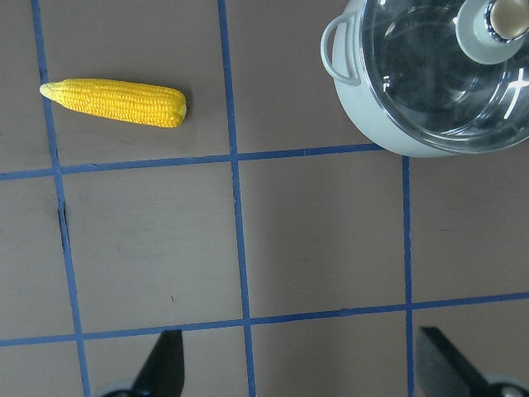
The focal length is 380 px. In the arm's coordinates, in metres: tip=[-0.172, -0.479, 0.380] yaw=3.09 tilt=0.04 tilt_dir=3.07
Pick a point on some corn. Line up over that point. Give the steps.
Corn: at (142, 103)
Where the gripper would land: (264, 212)
Gap right in the image ~ -0.149 m
Gap up in the image ~ 0.141 m
Image right, in the arm's axes = (cos(yaw), sin(yaw)) = (cos(3.09), sin(3.09)) = (-0.999, 0.052)
Image up, in the arm's axes = (-sin(yaw), cos(yaw)) = (-0.052, -0.999)
Move = gap right * image right + gap up * image up = -0.149 * (-0.999, 0.052) + 0.141 * (-0.052, -0.999) = (0.142, -0.149) m
New position = tip + move = (-0.172, -0.479) + (0.142, -0.149) = (-0.030, -0.628) m
Distance to move = sqrt(0.142**2 + (-0.149)**2) = 0.206 m
Already lined up (within 0.02 m)? 0.206 >= 0.02, so no
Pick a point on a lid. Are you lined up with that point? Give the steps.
Lid: at (461, 103)
Where the gripper would land: (264, 212)
Gap right in the image ~ 0.250 m
Gap up in the image ~ 0.142 m
Image right, in the arm's axes = (cos(yaw), sin(yaw)) = (cos(3.09), sin(3.09)) = (-0.999, 0.052)
Image up, in the arm's axes = (-sin(yaw), cos(yaw)) = (-0.052, -0.999)
Move = gap right * image right + gap up * image up = 0.250 * (-0.999, 0.052) + 0.142 * (-0.052, -0.999) = (-0.257, -0.129) m
New position = tip + move = (-0.172, -0.479) + (-0.257, -0.129) = (-0.429, -0.608) m
Distance to move = sqrt((-0.257)**2 + (-0.129)**2) = 0.288 m
Lined up (within 0.02 m)? 0.288 >= 0.02, so no
